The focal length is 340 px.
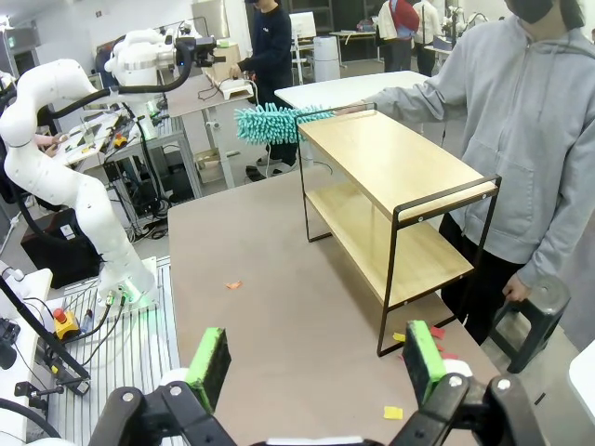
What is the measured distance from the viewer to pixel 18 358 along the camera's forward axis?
70.4 centimetres

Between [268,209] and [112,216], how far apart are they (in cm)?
48.6

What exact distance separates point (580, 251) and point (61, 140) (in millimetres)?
4201

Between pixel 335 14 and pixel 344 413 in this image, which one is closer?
pixel 344 413

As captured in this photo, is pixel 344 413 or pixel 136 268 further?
pixel 136 268

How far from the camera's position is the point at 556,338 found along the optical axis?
1.292m

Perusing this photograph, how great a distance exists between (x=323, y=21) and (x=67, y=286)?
21.476 feet

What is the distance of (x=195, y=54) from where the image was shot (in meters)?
0.917

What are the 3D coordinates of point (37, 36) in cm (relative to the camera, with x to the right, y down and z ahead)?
(-479.1, -358.2, 408.3)

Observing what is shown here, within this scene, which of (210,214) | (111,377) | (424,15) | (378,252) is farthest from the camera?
(424,15)

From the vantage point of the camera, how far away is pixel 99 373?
79.2 cm

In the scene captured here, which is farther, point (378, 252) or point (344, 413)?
point (378, 252)

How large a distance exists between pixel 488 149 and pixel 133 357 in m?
1.099

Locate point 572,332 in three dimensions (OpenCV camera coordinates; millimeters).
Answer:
(1489, 552, 1307)

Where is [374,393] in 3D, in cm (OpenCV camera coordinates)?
(14.8, 31.1, 57.4)

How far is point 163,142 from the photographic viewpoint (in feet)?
7.158

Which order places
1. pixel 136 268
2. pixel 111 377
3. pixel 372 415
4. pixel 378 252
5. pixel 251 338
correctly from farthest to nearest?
pixel 136 268
pixel 111 377
pixel 251 338
pixel 378 252
pixel 372 415

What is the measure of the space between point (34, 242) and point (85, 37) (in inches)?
202.52

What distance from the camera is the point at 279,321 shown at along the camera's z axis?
0.740 metres

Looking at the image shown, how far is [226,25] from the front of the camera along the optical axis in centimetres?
549.0

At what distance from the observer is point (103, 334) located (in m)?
0.897

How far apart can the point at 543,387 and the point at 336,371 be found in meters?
1.255

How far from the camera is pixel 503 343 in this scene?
1309 millimetres
